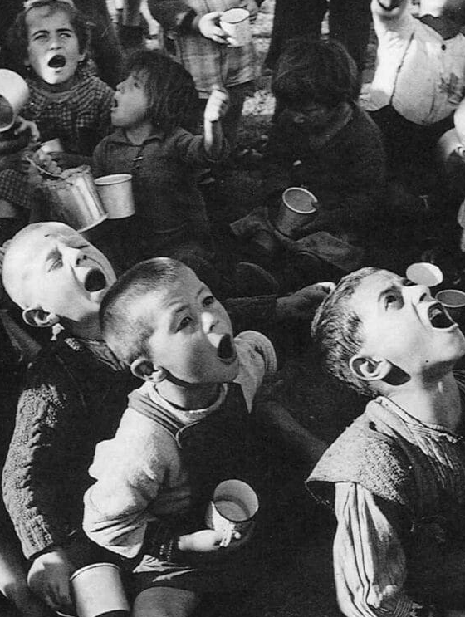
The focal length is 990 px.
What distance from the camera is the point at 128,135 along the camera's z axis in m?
2.36

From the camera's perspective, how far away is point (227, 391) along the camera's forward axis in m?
1.87

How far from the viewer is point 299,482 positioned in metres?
2.00

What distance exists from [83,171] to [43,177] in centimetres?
11

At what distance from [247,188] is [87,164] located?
43 centimetres

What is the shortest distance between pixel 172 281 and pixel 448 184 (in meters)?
0.91

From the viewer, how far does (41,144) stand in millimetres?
2344

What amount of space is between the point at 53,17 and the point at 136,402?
1.01 m

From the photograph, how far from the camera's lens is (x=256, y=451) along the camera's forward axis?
6.43 feet

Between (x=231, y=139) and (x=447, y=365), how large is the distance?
114 cm

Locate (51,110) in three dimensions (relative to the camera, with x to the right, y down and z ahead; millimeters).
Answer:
(-429, -471, 2346)

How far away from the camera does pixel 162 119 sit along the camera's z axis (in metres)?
2.35

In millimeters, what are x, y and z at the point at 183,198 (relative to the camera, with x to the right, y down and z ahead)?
(-118, -262, 2359)

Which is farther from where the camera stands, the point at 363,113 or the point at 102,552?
the point at 363,113

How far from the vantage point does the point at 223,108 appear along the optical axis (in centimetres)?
221

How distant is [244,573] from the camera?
1.85m

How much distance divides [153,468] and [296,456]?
382 millimetres

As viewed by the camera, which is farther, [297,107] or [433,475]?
[297,107]

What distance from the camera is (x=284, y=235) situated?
2403 millimetres

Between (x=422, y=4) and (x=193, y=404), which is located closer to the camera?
(x=193, y=404)

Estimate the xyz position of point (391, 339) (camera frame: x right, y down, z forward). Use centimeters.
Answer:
(27, 5, 171)
